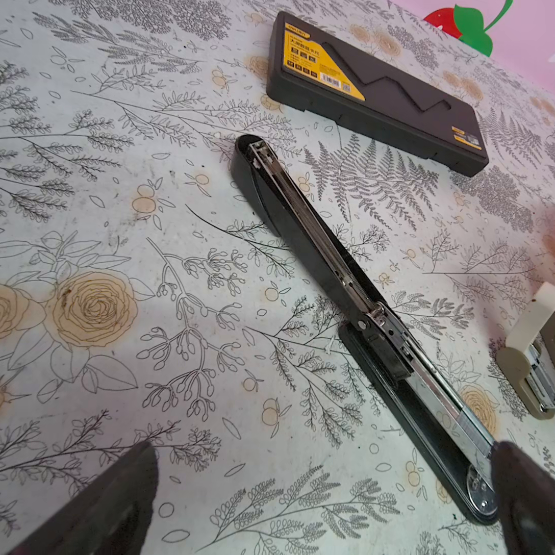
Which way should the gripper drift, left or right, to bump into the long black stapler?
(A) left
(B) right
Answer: (B)
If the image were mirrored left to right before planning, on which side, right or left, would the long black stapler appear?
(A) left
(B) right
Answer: (A)
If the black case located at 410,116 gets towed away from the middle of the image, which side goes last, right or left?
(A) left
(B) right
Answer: (A)
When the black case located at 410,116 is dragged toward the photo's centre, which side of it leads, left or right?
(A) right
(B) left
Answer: (B)
